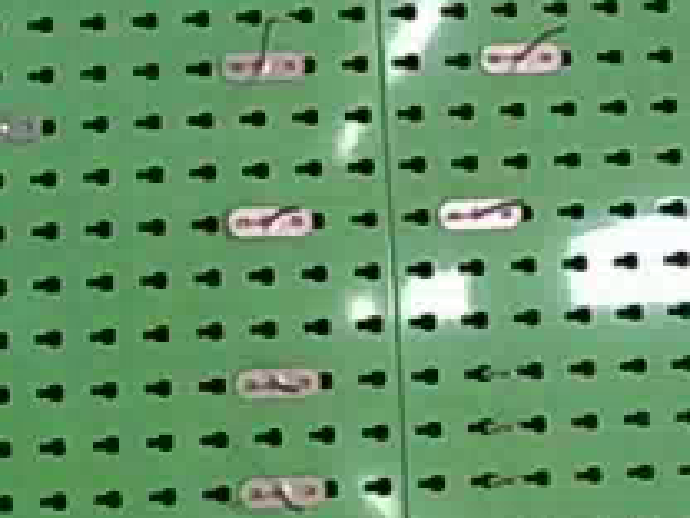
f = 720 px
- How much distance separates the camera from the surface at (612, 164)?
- 85.1 centimetres
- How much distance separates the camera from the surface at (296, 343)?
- 74.6 centimetres
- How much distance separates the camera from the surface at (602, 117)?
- 83.5 centimetres
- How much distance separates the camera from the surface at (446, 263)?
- 78.6 centimetres
